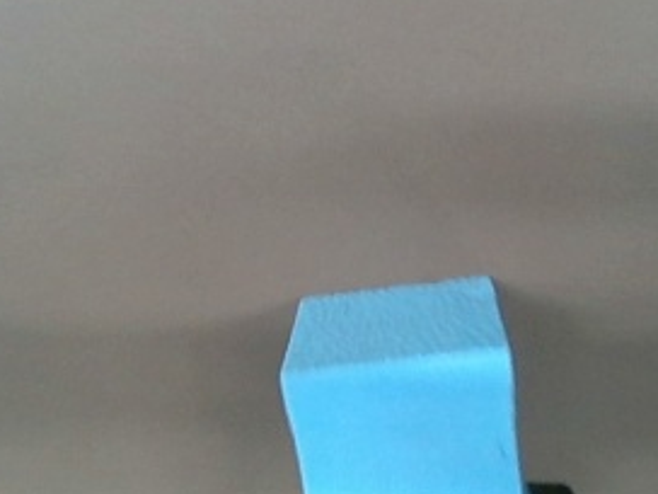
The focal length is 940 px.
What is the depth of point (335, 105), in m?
0.284
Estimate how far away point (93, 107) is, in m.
0.290
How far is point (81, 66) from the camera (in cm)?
28.8
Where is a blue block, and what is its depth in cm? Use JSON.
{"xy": [397, 376], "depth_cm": 23.2}
